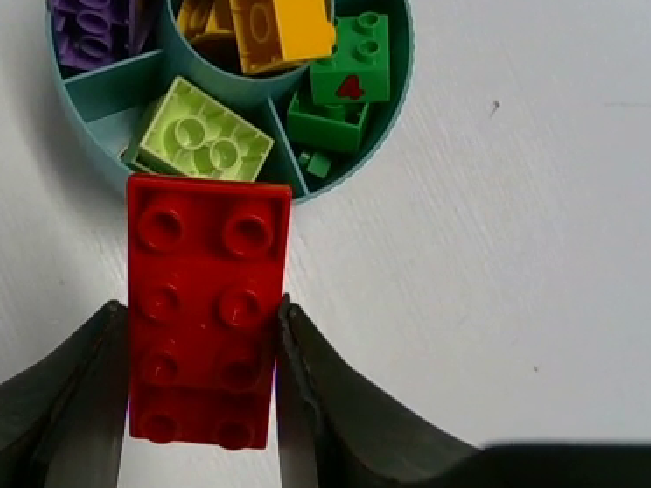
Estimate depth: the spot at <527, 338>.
16.0 inches
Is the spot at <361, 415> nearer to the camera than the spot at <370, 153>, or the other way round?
the spot at <361, 415>
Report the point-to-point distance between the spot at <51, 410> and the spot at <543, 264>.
14.4 inches
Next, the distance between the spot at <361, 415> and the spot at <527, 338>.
13.3 inches
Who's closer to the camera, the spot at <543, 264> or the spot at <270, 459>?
the spot at <270, 459>
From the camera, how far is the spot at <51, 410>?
3.3 inches
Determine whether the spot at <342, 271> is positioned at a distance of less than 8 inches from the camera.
no
